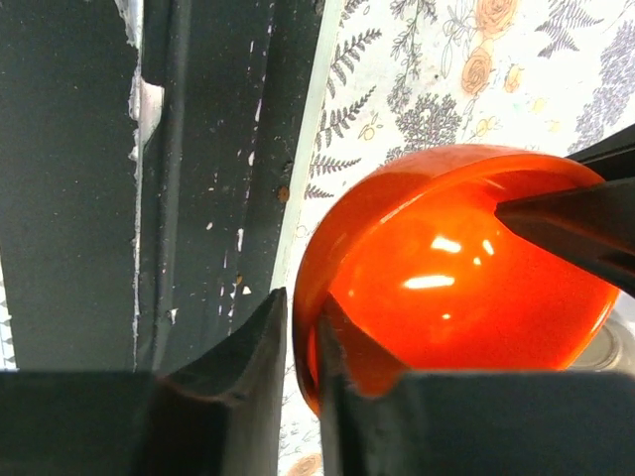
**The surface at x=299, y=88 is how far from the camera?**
Around 0.228 m

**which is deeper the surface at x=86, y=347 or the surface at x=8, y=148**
The surface at x=86, y=347

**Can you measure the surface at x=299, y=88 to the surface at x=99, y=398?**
Around 0.217 m

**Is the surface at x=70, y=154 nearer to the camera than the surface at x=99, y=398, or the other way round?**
The surface at x=99, y=398

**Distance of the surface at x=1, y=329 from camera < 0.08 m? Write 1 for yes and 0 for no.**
0

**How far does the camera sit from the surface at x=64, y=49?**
Around 0.163 m

